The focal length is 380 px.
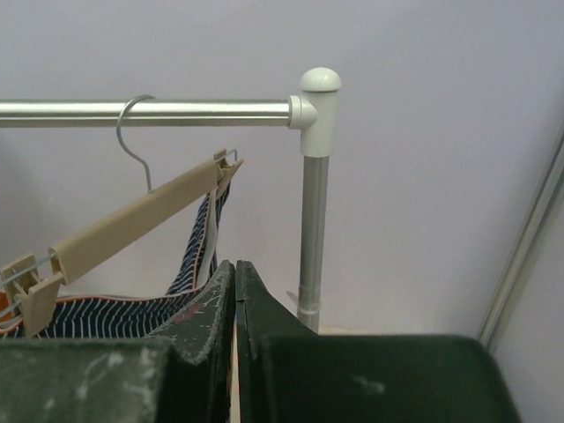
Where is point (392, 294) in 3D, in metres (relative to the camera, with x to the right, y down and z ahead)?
(0.232, 0.176, 0.829)

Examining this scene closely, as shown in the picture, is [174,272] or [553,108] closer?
[553,108]

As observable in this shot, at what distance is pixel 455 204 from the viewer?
2.410 feet

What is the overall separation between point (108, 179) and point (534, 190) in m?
0.795

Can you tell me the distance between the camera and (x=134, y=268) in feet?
2.733

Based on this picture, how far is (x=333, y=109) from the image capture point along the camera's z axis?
282mm

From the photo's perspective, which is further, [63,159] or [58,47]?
[63,159]

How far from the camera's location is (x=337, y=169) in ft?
2.344

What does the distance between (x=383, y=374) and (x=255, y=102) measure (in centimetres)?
26.4

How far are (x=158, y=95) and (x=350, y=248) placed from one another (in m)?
0.471

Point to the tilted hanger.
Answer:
(129, 216)

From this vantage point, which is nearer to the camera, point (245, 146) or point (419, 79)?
point (419, 79)

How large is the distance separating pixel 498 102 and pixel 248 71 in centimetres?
41.5

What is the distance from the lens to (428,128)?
67.5 cm

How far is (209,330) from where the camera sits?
3.12 inches

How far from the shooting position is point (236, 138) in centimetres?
69.5

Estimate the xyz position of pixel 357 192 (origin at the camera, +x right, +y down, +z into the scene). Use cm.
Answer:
(13.9, -3.6, 73.1)

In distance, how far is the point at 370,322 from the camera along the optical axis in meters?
0.864
